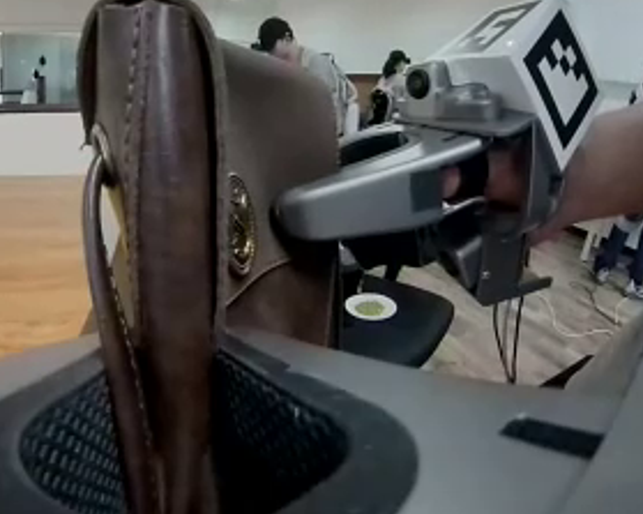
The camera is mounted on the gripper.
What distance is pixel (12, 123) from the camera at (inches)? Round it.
30 in
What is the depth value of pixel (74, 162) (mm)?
942 mm
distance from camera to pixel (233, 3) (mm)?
4849 mm
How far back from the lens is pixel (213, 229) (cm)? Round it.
9 cm
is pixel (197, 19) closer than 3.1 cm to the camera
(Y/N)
N
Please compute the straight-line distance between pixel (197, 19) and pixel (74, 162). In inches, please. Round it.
47 in
